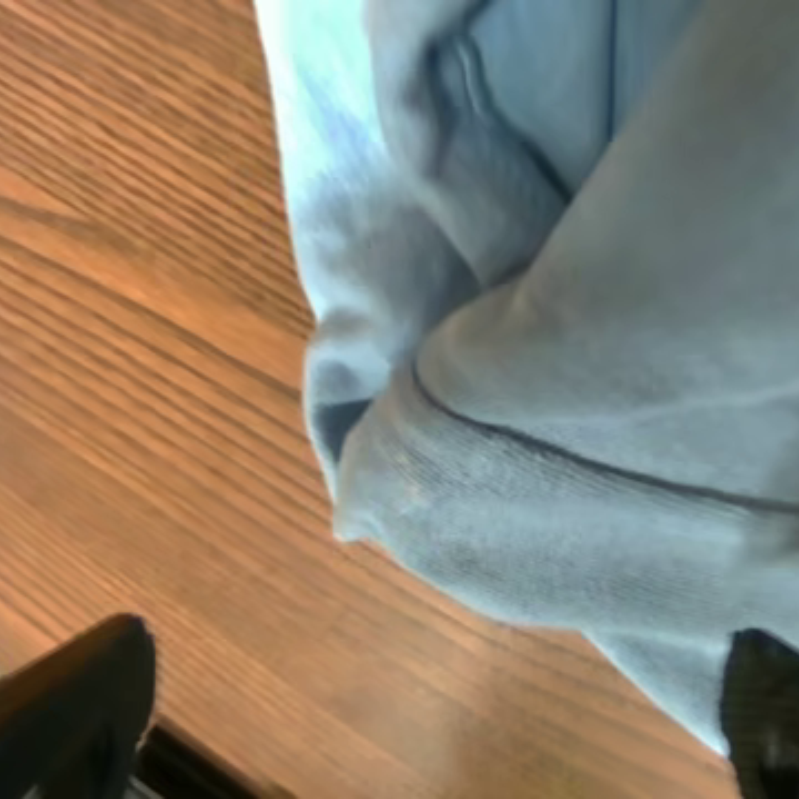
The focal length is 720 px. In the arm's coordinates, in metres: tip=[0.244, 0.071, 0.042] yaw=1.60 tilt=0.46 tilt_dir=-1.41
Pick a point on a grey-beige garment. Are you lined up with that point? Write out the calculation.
Grey-beige garment: at (722, 243)
Spot straight below the gripper: (543, 485)
Gap right in the picture ≈ 0.021 m
Gap up in the picture ≈ 0.045 m
Picture right, in the arm's axes = (cos(yaw), sin(yaw)) = (cos(1.60), sin(1.60)) = (-0.029, 1.000)
Picture up, in the arm's axes = (-sin(yaw), cos(yaw)) = (-1.000, -0.029)
Move = gap right × picture right + gap up × picture up = 0.021 × (-0.029, 1.000) + 0.045 × (-1.000, -0.029) = (-0.046, 0.020) m
New position = tip + move = (0.244, 0.071) + (-0.046, 0.020) = (0.198, 0.091) m
Length of the move = √((-0.046)² + 0.020²) = 0.050 m
Lined up (within 0.02 m)? 0.050 ≥ 0.02, so no
